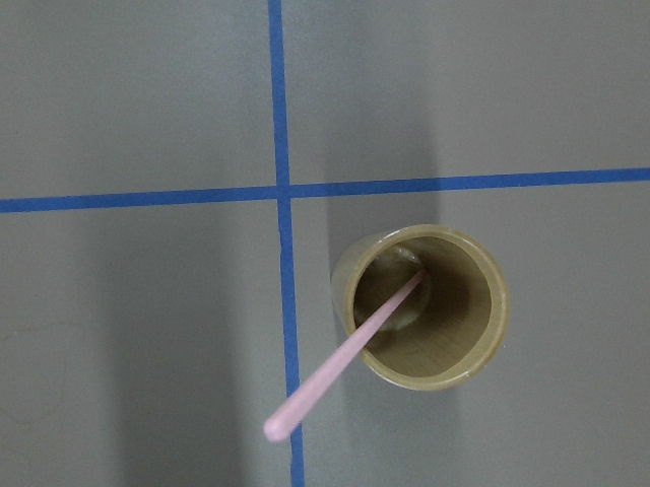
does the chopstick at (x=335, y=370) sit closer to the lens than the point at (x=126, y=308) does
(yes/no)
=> Yes.
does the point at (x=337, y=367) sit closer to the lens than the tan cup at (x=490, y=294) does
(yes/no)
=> Yes.
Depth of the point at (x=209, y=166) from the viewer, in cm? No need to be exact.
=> 35 cm.
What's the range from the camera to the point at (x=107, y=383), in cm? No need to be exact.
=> 34 cm.
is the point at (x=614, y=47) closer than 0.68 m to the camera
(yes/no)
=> Yes.
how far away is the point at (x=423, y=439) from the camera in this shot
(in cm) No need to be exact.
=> 35 cm.
